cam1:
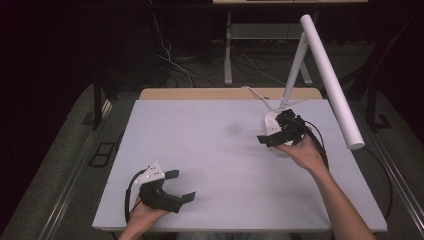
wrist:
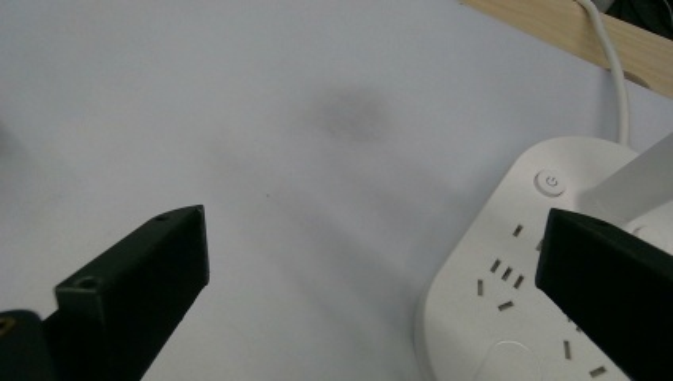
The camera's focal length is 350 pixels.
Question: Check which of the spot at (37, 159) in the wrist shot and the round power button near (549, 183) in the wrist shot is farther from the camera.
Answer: The spot at (37, 159) in the wrist shot.

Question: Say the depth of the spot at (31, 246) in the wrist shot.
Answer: 22.2 centimetres.

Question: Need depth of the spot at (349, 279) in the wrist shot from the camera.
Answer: 20.2 centimetres.

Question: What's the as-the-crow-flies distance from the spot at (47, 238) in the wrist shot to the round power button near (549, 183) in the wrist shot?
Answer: 31.2 centimetres.

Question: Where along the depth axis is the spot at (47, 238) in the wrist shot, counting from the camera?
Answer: 22.4 centimetres.

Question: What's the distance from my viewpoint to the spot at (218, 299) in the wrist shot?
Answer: 20.1 centimetres.

